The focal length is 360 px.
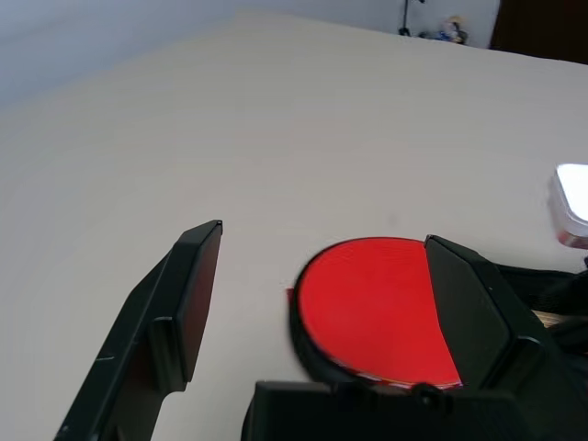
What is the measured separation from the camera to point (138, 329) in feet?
0.247

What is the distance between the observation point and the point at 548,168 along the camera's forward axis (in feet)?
1.370

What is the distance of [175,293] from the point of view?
85mm

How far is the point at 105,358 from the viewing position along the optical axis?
0.225 ft

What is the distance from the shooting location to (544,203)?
0.383 m

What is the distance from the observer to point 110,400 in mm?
61

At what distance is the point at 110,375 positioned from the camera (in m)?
0.065

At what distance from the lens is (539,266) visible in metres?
0.329
